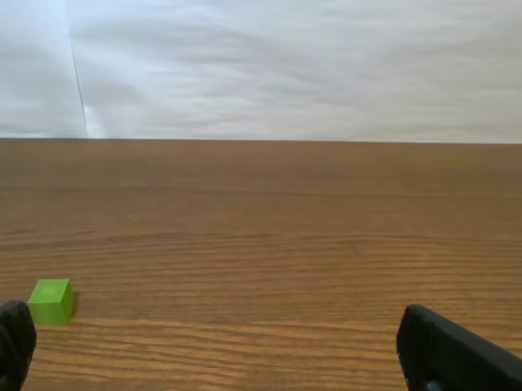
1. How far forward until the jaws are level with the green cube at pixel (51, 301)? (in inches) Answer in JSON.
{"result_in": 5.0}
2. Does reaching the green cube at pixel (51, 301) mean moving the hand left or right? Answer in JSON.
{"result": "left"}
